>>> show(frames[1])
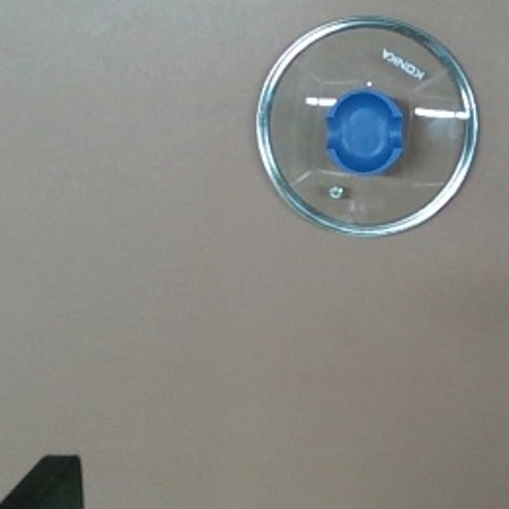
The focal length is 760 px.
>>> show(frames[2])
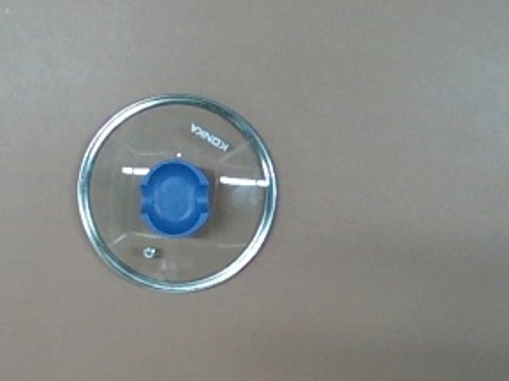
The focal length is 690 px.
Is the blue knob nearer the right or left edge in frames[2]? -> Left
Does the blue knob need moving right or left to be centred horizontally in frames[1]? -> Left
